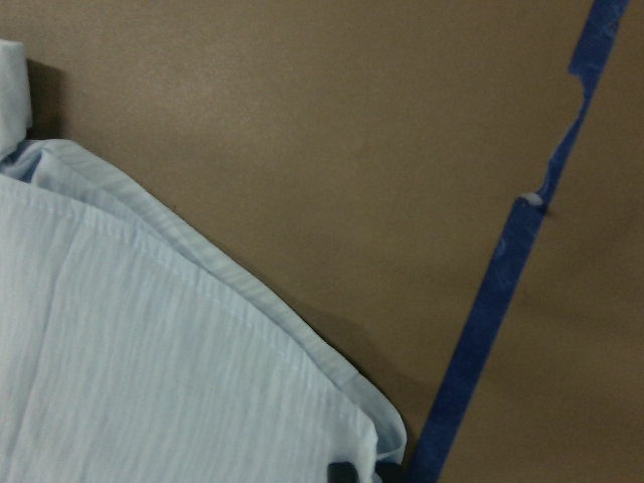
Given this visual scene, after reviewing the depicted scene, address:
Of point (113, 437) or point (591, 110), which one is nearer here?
point (591, 110)

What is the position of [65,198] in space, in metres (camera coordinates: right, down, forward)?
(-0.099, -0.016, 0.180)

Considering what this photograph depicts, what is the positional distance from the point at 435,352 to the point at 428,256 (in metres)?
0.032

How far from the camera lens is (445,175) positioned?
0.155m

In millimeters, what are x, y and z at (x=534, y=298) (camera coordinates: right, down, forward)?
(66, 18, 146)

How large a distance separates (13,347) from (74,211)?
0.060 meters

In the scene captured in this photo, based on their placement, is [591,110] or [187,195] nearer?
[591,110]

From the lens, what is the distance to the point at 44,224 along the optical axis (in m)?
0.180

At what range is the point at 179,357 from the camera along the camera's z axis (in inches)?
6.69

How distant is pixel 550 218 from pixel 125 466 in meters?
0.173

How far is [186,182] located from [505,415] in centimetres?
13.8

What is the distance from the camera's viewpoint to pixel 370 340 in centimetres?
15.7

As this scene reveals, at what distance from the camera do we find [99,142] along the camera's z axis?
0.189m

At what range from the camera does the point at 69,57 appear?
0.195m

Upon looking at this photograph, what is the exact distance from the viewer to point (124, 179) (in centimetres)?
18.3

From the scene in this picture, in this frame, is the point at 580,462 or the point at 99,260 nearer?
the point at 580,462

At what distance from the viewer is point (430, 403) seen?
0.498 ft

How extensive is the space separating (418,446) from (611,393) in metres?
0.061

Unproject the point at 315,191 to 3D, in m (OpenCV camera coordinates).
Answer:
(-0.003, -0.017, 0.165)

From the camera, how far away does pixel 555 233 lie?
0.477 feet

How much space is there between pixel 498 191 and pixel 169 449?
0.479 ft
